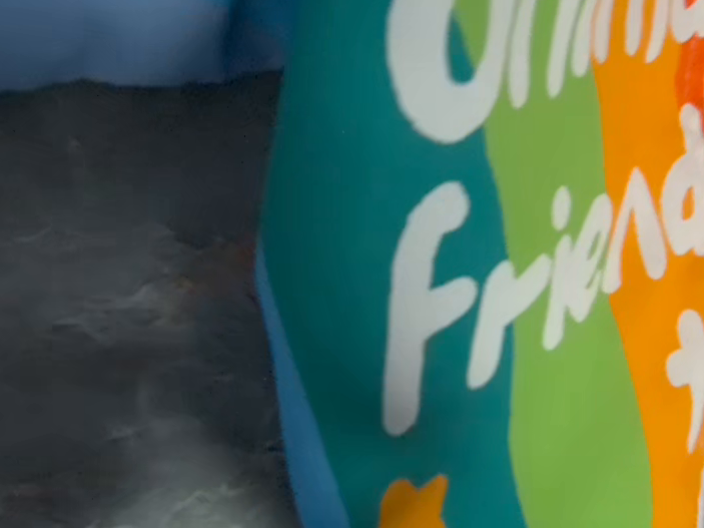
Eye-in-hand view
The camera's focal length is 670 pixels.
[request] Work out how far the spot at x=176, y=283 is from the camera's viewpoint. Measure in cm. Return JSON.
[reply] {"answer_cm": 12.3}
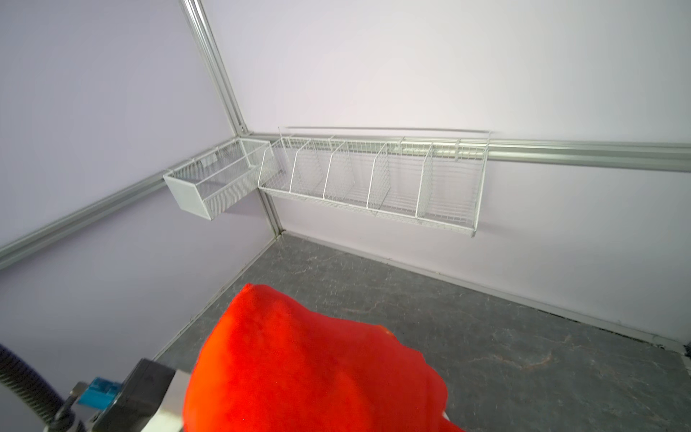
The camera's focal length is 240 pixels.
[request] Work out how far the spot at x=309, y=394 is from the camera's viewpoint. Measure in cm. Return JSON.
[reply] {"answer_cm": 6.8}
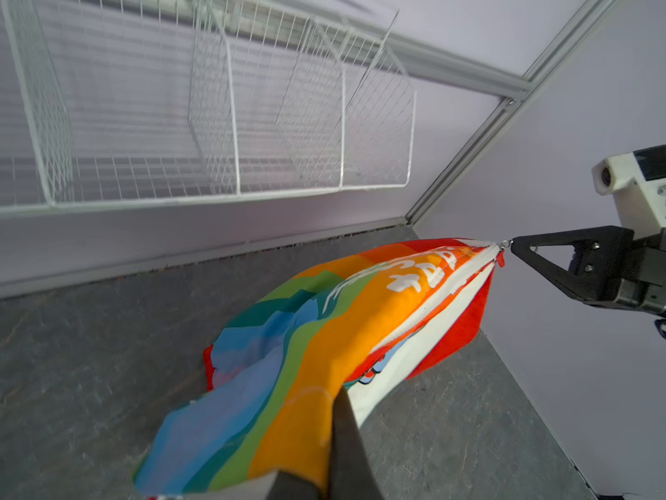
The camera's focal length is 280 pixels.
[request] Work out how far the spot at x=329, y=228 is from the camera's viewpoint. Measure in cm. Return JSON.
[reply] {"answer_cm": 70.5}
